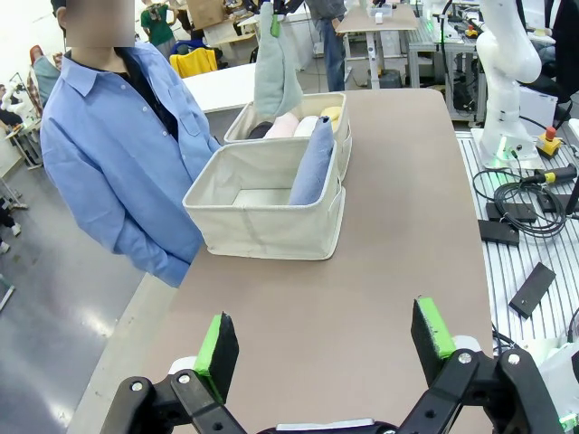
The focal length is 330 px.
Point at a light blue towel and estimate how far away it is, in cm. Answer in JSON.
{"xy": [314, 165], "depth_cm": 62.8}
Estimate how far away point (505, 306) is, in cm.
59.8
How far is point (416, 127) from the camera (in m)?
0.882
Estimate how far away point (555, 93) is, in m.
1.676
